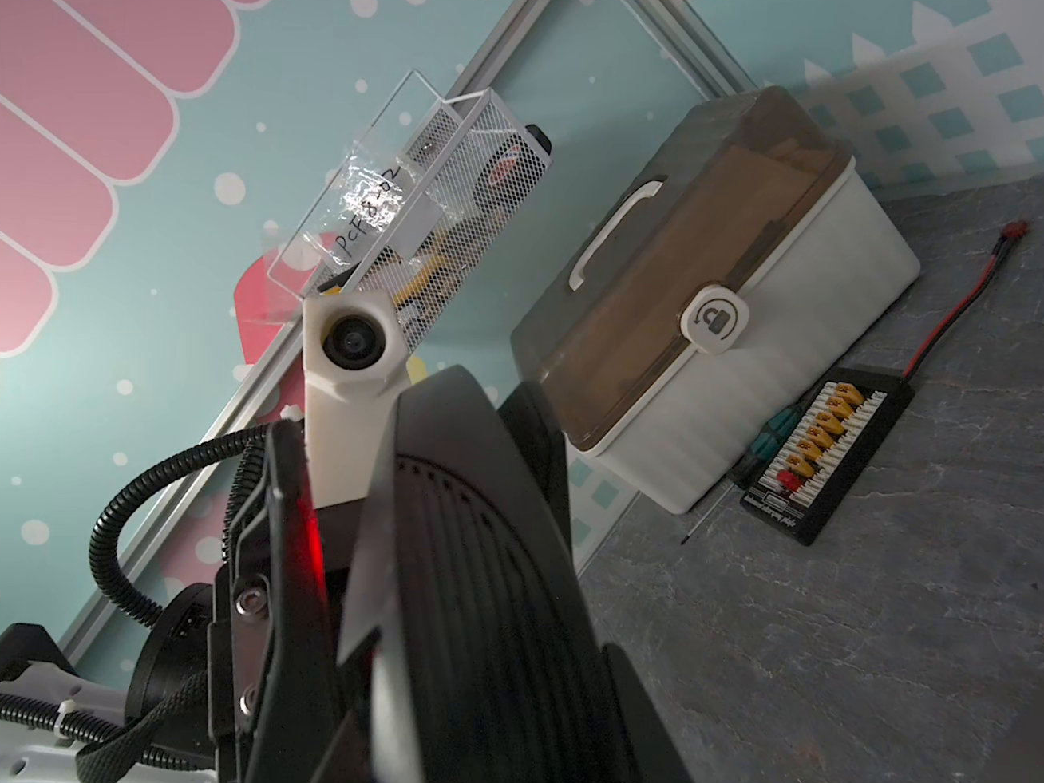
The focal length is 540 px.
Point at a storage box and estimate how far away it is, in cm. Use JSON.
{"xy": [748, 258], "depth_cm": 45.0}
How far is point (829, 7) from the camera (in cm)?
49.9
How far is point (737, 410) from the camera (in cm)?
50.2
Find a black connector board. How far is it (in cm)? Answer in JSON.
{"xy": [796, 494], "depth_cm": 43.6}
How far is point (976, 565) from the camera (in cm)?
32.4
